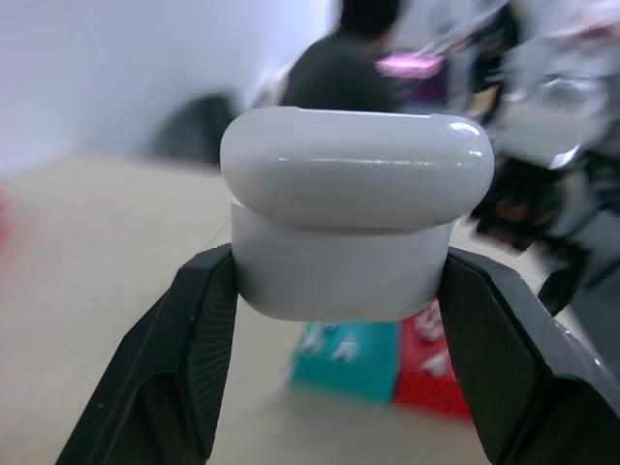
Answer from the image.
Q: Work out whether pixel (251, 268) or pixel (381, 78) is the more distant one.
(A) pixel (251, 268)
(B) pixel (381, 78)
A: B
Q: what is distance of pixel (579, 135) to the camera
(A) 53mm
(B) 418mm
(C) 105mm
(D) 209mm
A: D
Q: how far away is pixel (307, 307) from the camera in this shot
(A) 89mm
(B) 56mm
(C) 142mm
(D) 35mm
A: A
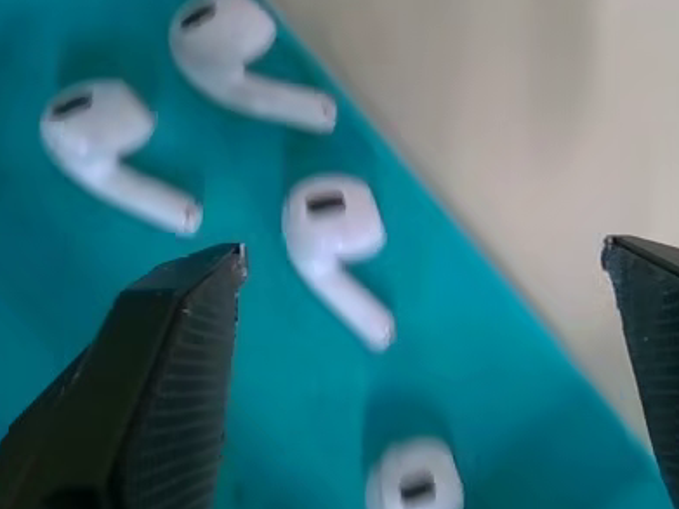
Q: Work out whether pixel (118, 424) or pixel (112, 124) is the more distant one.
(A) pixel (118, 424)
(B) pixel (112, 124)
A: B
Q: what is distance of pixel (132, 89) to the camera
(A) 151mm
(B) 292mm
A: A
Q: how far away is pixel (4, 54) from the camera in this shot
(A) 231mm
(B) 152mm
(C) 100mm
A: B
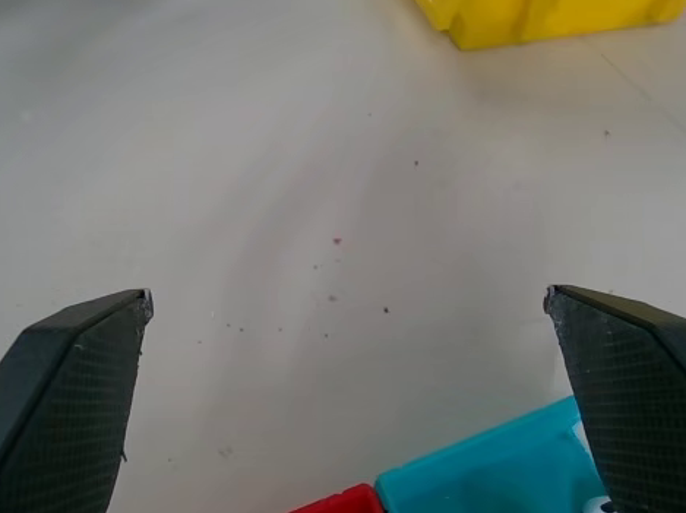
Q: Work out whether pixel (449, 97) or pixel (262, 407) is the more distant one.
(A) pixel (449, 97)
(B) pixel (262, 407)
A: A
Q: what is distance of pixel (407, 212) to the camera
(A) 246mm
(B) 74mm
(C) 135mm
(D) 451mm
A: A
Q: how far away is pixel (345, 279) from the camera in this shot
(A) 40mm
(B) 222mm
(C) 70mm
(D) 125mm
A: B
